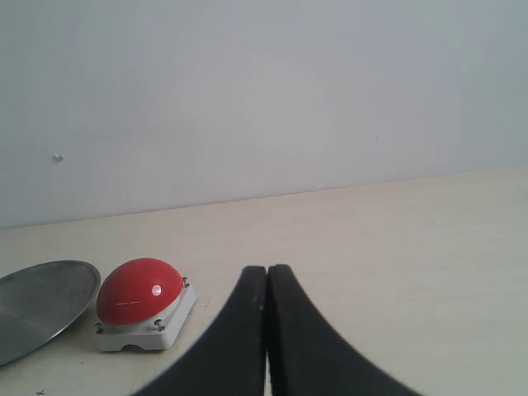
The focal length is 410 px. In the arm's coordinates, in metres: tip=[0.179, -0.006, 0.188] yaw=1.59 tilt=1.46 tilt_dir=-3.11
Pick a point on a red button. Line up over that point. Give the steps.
Red button: pixel (142, 286)
Going straight down, the gripper lands: below the picture
Gap right in the picture ≈ -0.151 m
Gap up in the picture ≈ 0.231 m
Picture right, in the arm's axes = (cos(yaw), sin(yaw)) = (cos(1.59), sin(1.59)) = (-0.019, 1.000)
Picture up, in the arm's axes = (-sin(yaw), cos(yaw)) = (-1.000, -0.019)
Move = gap right · picture right + gap up · picture up = -0.151 · (-0.019, 1.000) + 0.231 · (-1.000, -0.019) = (-0.228, -0.155) m
New position = tip + move = (0.179, -0.006) + (-0.228, -0.155) = (-0.049, -0.161) m
Length of the move = √((-0.228)² + (-0.155)²) = 0.276 m
Lined up to begin with (within 0.02 m)? 0.276 ≥ 0.02, so no
